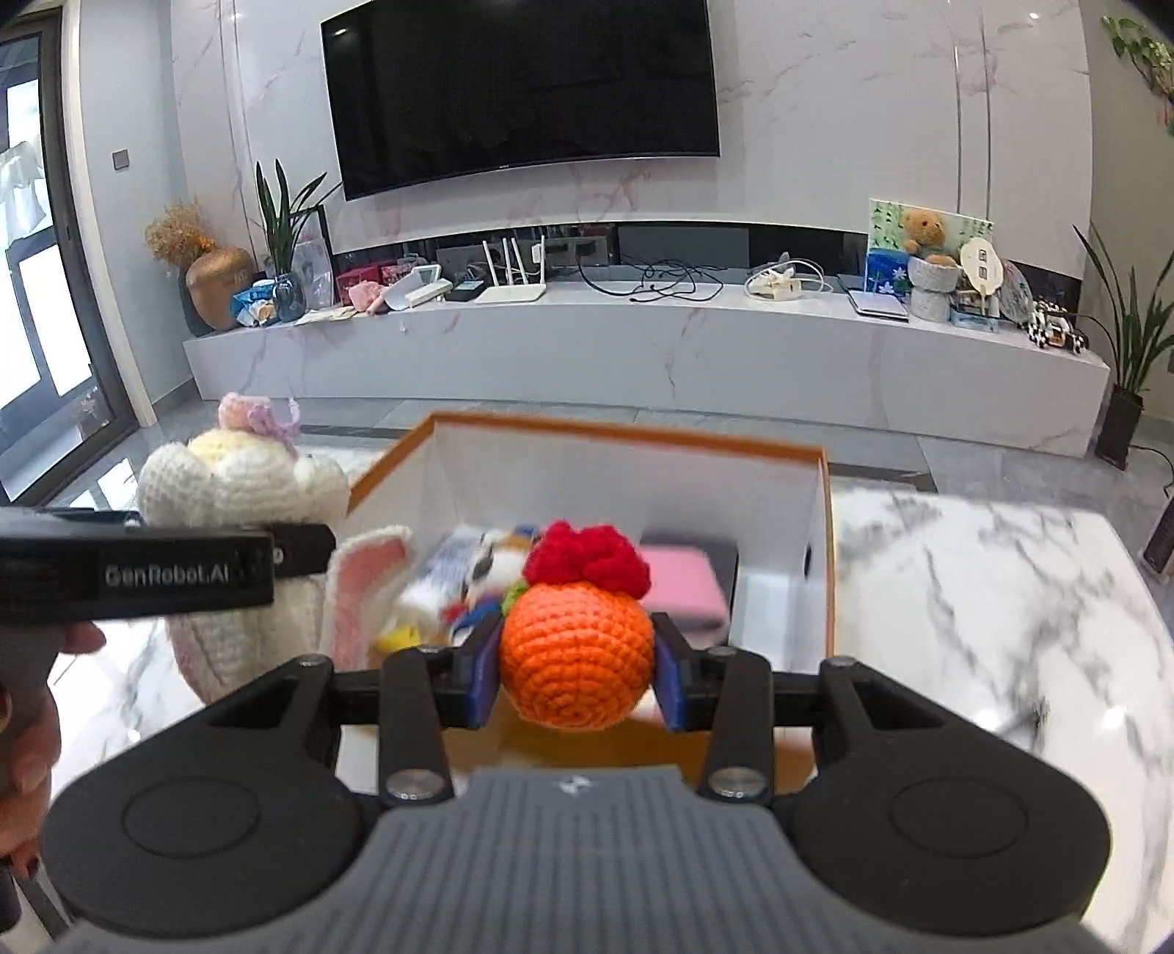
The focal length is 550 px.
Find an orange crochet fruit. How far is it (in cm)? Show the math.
Position in the image: (577, 643)
Opposite edges: (576, 582), (576, 729)
Apparent span = 729 − 582 = 147 px
Physical span ≈ 3.3 cm
Depth = focal length × physical span ÷ apparent span = 550 × 3.3 ÷ 147 = 12.3 cm
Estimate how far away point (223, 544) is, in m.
0.120
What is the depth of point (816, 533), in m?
0.305
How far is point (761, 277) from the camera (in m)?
1.400
